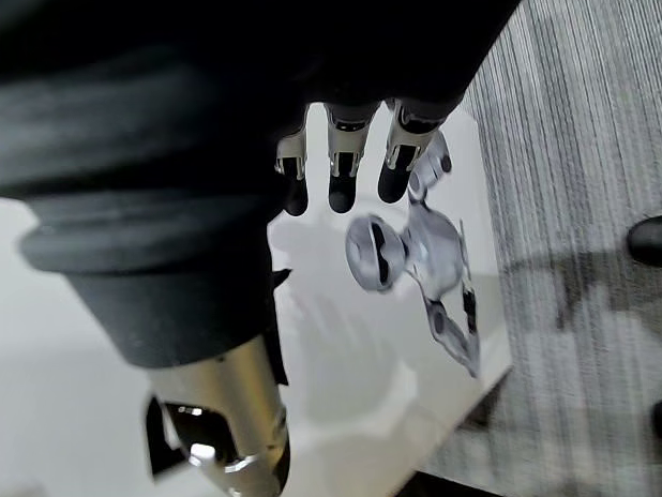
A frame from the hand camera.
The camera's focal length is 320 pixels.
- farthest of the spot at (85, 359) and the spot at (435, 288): the spot at (435, 288)
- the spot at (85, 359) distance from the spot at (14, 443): 3.7cm
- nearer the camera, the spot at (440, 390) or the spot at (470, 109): the spot at (440, 390)
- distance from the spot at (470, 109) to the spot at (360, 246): 43.1cm
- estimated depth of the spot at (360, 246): 29.0cm
